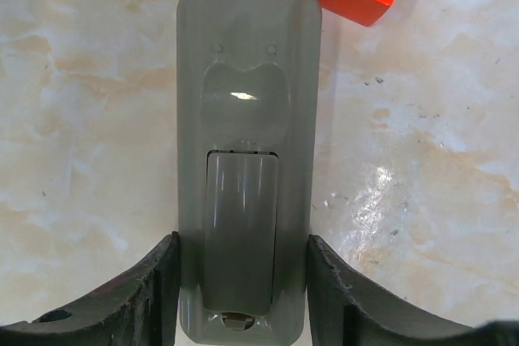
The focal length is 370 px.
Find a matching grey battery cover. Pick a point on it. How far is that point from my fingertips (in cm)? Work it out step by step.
Where the fingertips would meet: at (246, 243), depth ≈ 14.9 cm
Matching grey battery cover: at (249, 25), depth ≈ 12.1 cm
Forward = object depth − fingertip depth = 12.1 − 14.9 = -2.8 cm
Right of the fingertips ≈ 0.2 cm
Down from the fingertips ≈ -7.5 cm
Distance = √(forward² + right² + down²) = √((-2.8)² + 0.2² + (-7.5)²) = 8.0 cm
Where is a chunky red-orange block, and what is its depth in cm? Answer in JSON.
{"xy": [360, 2], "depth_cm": 11.9}
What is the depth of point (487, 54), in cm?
14.0
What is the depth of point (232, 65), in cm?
12.2
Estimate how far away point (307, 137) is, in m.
0.131
